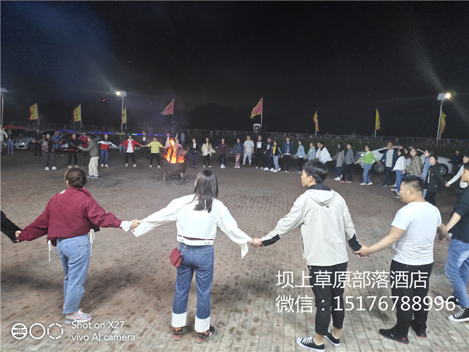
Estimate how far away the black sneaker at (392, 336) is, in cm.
317.3
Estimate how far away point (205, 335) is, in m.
3.04
